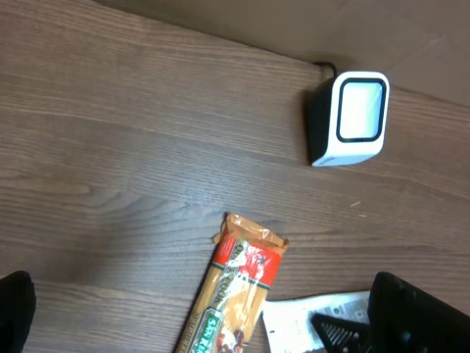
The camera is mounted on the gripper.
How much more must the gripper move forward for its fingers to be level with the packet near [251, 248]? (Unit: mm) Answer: I'd say 266 millimeters.
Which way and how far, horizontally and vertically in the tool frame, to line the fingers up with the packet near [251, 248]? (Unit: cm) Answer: Go 7.1 centimeters right and 19.7 centimeters down.
